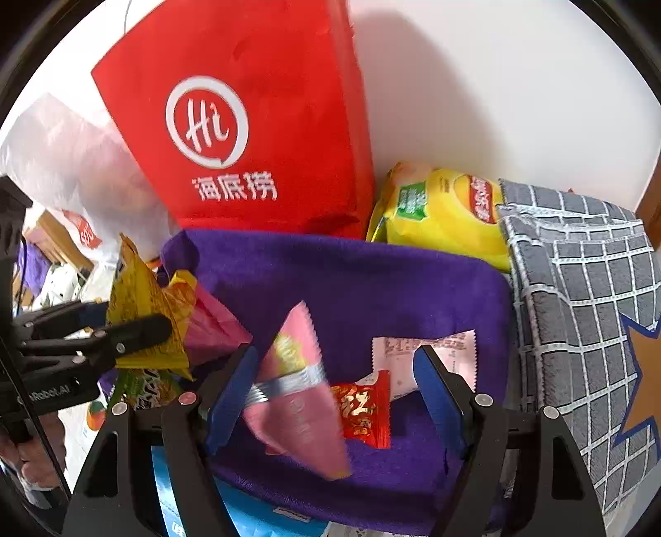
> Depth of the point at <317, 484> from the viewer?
13.6 centimetres
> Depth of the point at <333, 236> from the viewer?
22.1 centimetres
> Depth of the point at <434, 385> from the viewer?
8.5 centimetres
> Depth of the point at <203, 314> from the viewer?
19.3 centimetres
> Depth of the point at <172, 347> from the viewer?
13.5 centimetres
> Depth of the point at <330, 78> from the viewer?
10.8 centimetres
